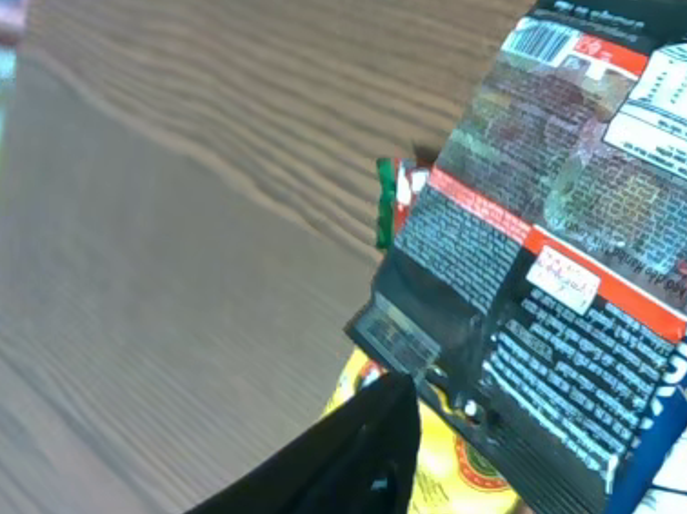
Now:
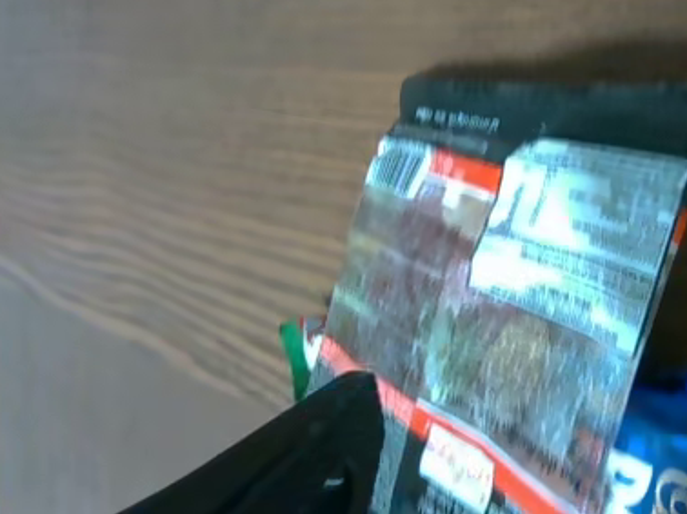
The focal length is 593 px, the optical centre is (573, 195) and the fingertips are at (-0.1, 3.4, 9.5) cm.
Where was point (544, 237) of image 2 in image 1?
[681, 113]
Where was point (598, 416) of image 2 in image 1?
out of view
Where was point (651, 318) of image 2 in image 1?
out of view
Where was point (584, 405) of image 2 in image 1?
out of view
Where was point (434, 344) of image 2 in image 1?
[560, 183]
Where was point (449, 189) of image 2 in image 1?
[594, 66]
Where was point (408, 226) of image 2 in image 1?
[546, 89]
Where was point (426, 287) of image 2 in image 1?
[559, 138]
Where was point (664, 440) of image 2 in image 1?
out of view
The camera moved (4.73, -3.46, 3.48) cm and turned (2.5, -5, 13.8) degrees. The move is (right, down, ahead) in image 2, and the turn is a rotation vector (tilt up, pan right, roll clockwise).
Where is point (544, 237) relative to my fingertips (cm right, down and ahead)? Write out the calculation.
Match in image 1: (681, 113)
Lens distortion: small
Corrected for the turn = (681, 113) rotated by (-2.5, 5, -13.8) degrees = (714, 108)
Parallax in x = 714 - 544 = 170 px
Pixels from centre = 714 - 573 = 141 px
Depth = (focal length × move right - pixels from centre × move ahead) / parallax = (593 × 4.73 - 141 × 3.48) / 170 = (2804.89 - 490.68) / 170 = 2314.21 / 170 = 13.6 cm
Right of the camera = (x - centre x) × depth / focal length = (544 - 573) × 13.6 / 593 = -0.7 cm
Down from the camera = (y - centre y) × depth / focal length = (237 - 195) × 13.6 / 593 = 1.0 cm
Offset = (right, down, depth) - fingertips = (-0.7, 1.0, 13.6) - (-0.1, 3.4, 9.5) = (-0.6, -2.4, 4.1) cm
Would closing now pinch that exact spot? no
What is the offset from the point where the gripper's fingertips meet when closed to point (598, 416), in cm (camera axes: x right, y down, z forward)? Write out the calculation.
Match in image 1: out of view, so can't triangulate
Estimated depth ≈ 11.9 cm
Right of the camera = (x - centre x) × depth / focal length = (598 - 573) × 11.9 / 593 = 0.5 cm
Down from the camera = (y - centre y) × depth / focal length = (416 - 195) × 11.9 / 593 = 4.4 cm
Offset = (right, down, depth) - fingertips = (0.5, 4.4, 11.9) - (-0.1, 3.4, 9.5) = (0.6, 1.0, 2.4) cm
Would closing now pinch that exact spot? no
